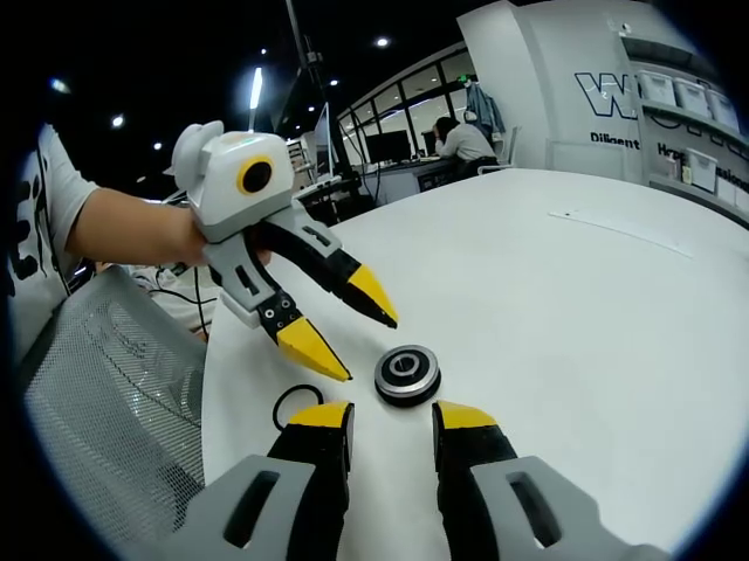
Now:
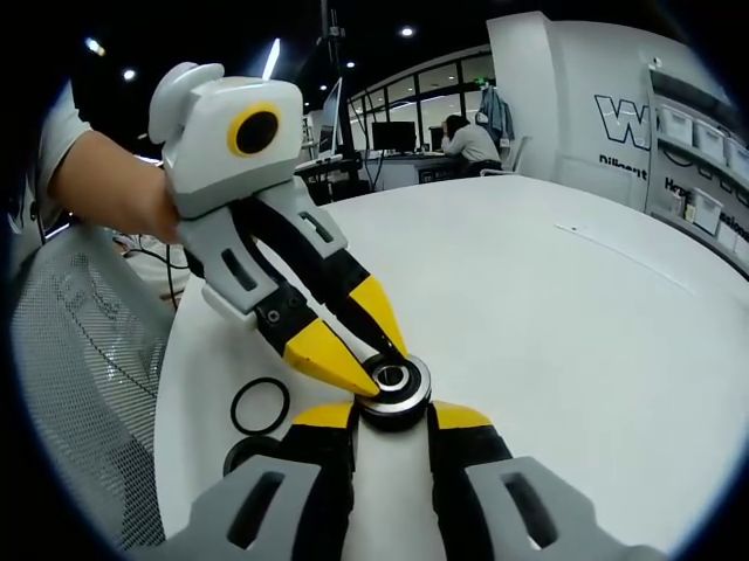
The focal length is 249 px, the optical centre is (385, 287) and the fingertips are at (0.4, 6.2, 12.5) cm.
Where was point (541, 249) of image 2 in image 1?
[535, 240]
